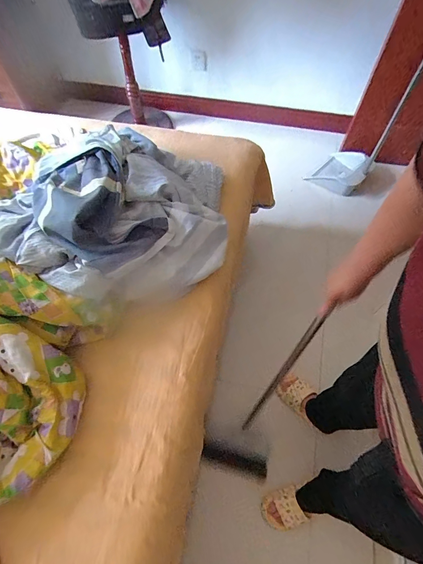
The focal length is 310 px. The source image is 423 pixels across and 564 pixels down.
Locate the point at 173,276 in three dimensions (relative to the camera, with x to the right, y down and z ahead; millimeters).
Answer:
(-93, -9, 753)

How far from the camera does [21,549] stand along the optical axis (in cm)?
51.3

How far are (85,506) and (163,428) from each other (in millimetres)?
201

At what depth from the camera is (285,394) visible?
45.11 inches

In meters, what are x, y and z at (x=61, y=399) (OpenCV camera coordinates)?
(-0.303, 0.239, 0.603)

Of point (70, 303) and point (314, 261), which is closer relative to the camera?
point (70, 303)

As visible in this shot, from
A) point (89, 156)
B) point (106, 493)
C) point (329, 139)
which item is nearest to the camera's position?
point (106, 493)

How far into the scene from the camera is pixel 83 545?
52.1 centimetres

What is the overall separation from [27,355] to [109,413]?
8.12 inches

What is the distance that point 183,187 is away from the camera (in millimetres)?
801

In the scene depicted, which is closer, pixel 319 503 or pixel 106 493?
pixel 106 493

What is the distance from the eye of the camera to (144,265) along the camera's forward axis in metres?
0.72

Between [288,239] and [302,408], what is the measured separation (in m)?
0.89

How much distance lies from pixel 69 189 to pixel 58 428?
0.52 m

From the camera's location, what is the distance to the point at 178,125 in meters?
1.93

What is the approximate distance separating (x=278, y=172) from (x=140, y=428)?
4.938 feet

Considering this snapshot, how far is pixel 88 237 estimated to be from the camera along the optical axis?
686mm

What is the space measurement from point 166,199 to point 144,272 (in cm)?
17.4

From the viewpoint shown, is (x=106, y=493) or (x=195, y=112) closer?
(x=106, y=493)

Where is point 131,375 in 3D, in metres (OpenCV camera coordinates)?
(-0.187, 0.221, 0.707)

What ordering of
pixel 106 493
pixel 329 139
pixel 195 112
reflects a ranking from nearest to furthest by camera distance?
pixel 106 493, pixel 329 139, pixel 195 112

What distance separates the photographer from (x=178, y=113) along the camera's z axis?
1.95 meters

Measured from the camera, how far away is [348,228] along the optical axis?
1739mm
